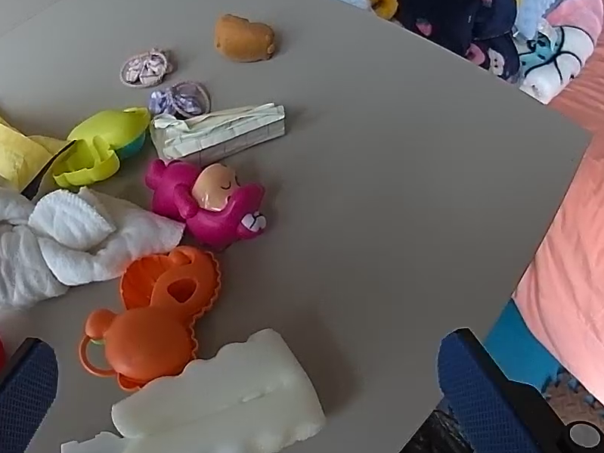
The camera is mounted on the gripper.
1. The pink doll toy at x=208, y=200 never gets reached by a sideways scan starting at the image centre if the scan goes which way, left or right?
Right
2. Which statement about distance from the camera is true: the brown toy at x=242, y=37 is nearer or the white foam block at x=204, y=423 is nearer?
The white foam block is nearer
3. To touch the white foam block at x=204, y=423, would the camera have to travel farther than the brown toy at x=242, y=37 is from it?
No
